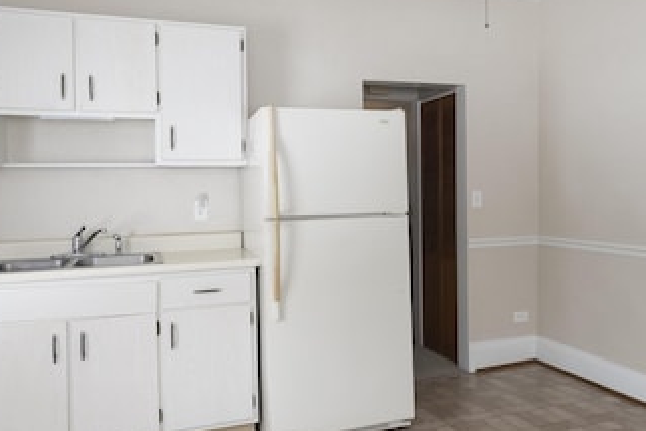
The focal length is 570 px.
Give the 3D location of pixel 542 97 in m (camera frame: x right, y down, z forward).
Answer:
(1.64, -0.88, 4.14)

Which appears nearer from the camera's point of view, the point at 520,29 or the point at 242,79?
the point at 242,79

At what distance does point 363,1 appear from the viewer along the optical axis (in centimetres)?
377

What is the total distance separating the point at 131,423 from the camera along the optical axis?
2837 mm

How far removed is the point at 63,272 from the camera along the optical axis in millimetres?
2709

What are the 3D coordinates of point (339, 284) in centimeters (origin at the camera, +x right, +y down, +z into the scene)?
(9, 35, 297)

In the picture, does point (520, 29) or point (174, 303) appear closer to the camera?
point (174, 303)

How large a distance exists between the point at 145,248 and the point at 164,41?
3.84 feet

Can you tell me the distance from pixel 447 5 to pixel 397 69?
24.5 inches

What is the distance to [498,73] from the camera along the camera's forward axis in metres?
4.08

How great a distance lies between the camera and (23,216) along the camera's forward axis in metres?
3.20

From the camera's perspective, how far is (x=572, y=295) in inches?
154

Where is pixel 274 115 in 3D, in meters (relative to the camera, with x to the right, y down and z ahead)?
(-0.23, -0.49, 2.80)

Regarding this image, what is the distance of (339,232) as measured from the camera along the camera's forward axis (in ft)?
9.67

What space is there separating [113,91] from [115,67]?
13 cm

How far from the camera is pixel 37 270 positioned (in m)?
2.78

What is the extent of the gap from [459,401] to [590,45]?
8.04 ft

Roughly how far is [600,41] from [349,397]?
8.90 ft

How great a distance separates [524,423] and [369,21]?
265 cm

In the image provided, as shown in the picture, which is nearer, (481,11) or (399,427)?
(399,427)

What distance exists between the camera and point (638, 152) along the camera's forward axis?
3319 mm
